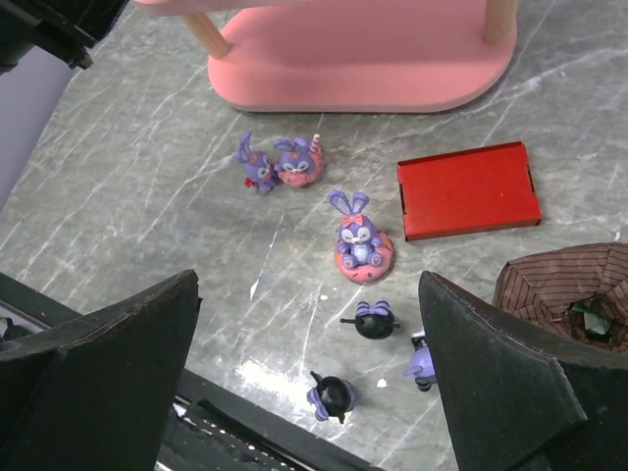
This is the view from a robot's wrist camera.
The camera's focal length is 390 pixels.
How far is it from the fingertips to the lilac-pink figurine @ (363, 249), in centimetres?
Approximately 25.5 centimetres
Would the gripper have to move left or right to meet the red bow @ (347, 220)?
Right
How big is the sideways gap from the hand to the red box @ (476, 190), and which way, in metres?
0.158 metres to the right
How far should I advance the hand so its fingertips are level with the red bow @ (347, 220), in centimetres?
Approximately 17.5 centimetres
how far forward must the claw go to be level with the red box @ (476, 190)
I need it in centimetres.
Approximately 19.8 centimetres
